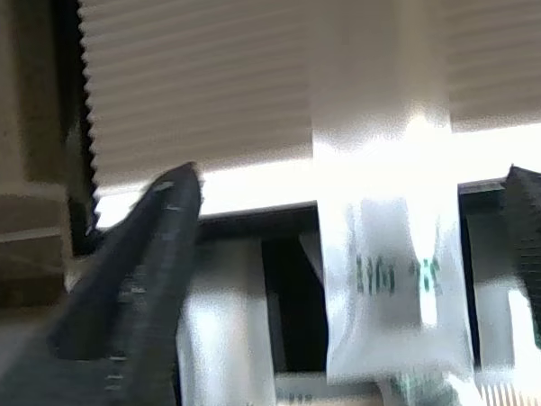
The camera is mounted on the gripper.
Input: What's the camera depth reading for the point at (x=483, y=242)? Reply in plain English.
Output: Judging by eye, the point at (x=483, y=242) is 20.1cm from the camera.
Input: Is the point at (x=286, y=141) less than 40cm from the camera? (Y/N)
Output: Y
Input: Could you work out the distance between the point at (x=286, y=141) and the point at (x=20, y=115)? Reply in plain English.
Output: The distance of the point at (x=286, y=141) from the point at (x=20, y=115) is about 12.3cm.
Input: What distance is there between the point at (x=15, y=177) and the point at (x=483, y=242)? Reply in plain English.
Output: The direct distance between the point at (x=15, y=177) and the point at (x=483, y=242) works out to 18.0cm.
